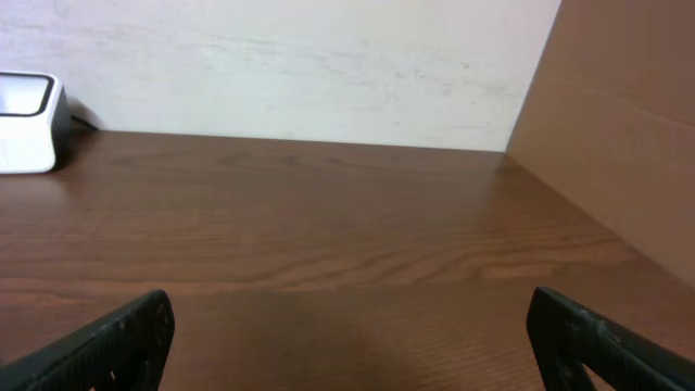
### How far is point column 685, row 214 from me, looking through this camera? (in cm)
41.7 cm.

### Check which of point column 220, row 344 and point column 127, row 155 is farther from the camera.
Point column 127, row 155.

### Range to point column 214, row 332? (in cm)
26.5 cm.

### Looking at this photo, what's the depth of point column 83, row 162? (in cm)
44.1 cm.

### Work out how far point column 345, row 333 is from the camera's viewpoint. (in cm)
28.2 cm.

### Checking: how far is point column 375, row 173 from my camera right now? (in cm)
53.8 cm.

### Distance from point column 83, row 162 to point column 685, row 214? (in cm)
74.1 cm.

